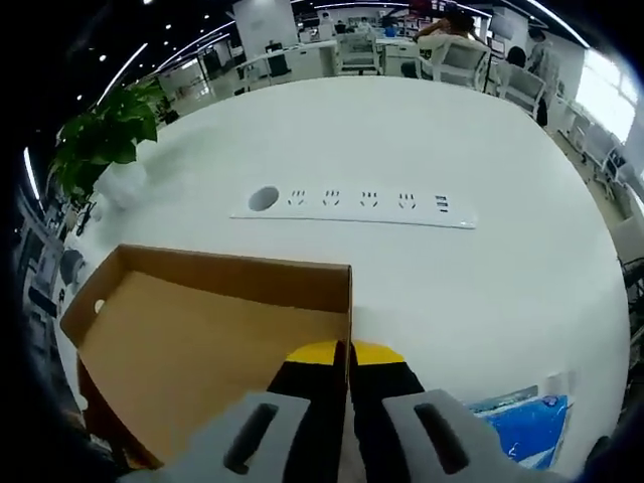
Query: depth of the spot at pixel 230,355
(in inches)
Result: About 5.4 in from the camera.
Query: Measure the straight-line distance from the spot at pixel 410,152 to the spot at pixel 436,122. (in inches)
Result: Looks like 5.4 in.
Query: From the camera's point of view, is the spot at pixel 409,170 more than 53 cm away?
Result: no
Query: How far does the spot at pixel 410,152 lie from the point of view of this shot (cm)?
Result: The spot at pixel 410,152 sits about 26.7 cm away.
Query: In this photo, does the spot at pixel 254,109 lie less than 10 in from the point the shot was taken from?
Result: no
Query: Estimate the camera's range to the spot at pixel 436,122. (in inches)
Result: 12.4 in, roughly.
